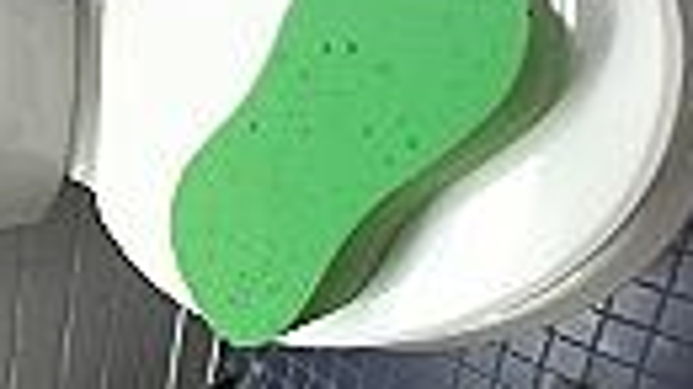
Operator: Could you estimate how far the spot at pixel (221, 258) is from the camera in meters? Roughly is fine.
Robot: 0.25 m
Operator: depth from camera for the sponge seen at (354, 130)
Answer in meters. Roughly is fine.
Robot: 0.20 m
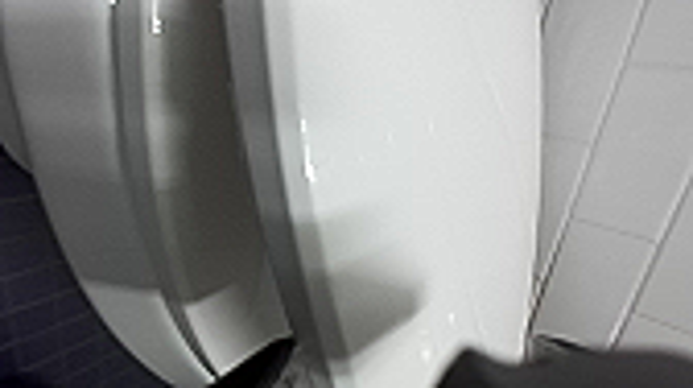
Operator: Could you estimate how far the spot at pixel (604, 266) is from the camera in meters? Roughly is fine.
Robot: 0.41 m
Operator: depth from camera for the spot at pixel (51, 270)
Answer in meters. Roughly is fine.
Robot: 0.52 m
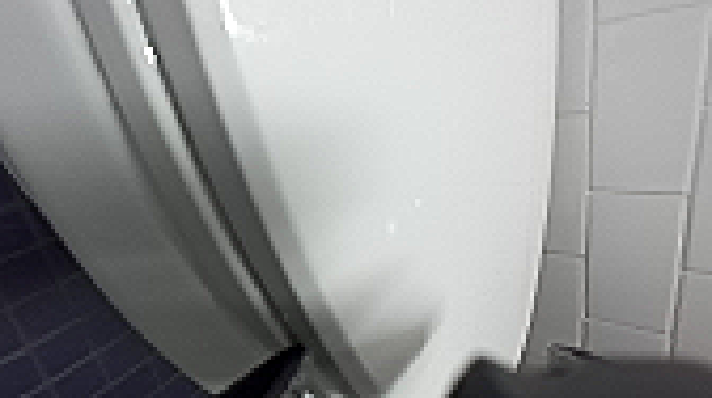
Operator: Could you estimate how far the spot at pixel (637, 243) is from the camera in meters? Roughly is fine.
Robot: 0.40 m
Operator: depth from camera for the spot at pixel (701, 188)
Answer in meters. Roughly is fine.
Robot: 0.35 m
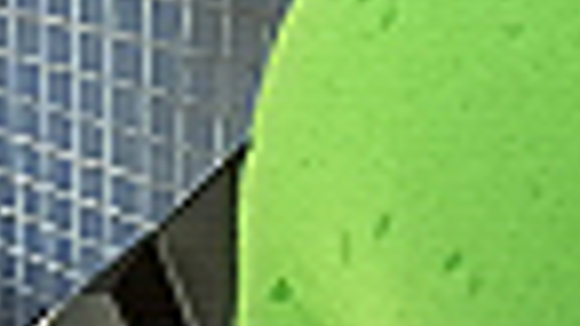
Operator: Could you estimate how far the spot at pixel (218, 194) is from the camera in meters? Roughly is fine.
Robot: 0.45 m
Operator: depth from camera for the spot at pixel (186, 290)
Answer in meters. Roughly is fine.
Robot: 0.48 m
